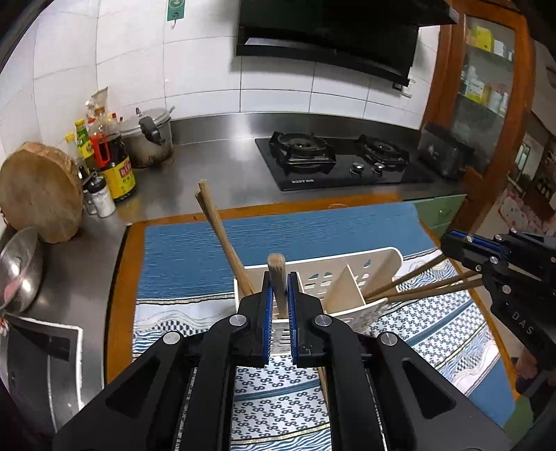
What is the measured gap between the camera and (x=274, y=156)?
0.78 m

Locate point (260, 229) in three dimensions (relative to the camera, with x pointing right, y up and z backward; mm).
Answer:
(-42, -11, -435)

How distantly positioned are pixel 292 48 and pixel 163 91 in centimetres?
55.6

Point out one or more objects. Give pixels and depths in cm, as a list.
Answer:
- blue mat (278,236): 42.9 cm
- wooden chopstick (276,277): 10.5 cm
- white slotted utensil caddy (351,277): 23.4 cm
- gas hob (341,162): 79.9 cm

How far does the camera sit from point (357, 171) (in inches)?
28.73

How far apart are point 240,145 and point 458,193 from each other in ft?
3.69

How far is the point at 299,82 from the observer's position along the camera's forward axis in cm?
81.3

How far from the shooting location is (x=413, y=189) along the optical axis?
727 millimetres

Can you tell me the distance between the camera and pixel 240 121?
33.71 inches

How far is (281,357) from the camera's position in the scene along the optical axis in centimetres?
26.1

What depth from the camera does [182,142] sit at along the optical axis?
83.2 centimetres

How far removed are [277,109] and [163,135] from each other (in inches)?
20.35

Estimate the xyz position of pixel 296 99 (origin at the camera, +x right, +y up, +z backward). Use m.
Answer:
(0.075, 0.576, -0.869)

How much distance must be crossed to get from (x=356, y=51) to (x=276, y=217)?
2.874 feet

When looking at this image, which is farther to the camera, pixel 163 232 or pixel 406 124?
pixel 406 124

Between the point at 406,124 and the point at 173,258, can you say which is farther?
the point at 406,124

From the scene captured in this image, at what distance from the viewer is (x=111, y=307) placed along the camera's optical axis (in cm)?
28.4

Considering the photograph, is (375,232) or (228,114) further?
(228,114)
